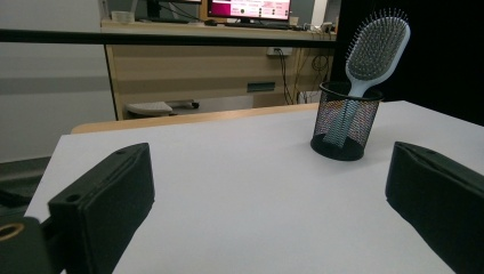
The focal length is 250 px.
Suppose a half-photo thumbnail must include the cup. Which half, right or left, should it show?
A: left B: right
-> B
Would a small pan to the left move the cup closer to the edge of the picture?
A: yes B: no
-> A
